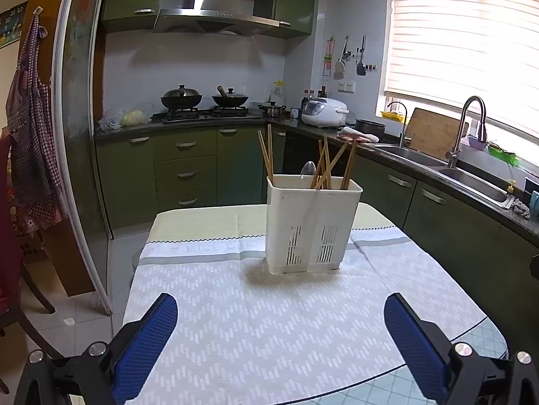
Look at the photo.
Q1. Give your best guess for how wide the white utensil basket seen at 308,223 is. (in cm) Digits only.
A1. 14

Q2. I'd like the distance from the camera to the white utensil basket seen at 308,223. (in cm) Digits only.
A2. 39

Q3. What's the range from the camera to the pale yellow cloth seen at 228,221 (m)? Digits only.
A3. 0.58

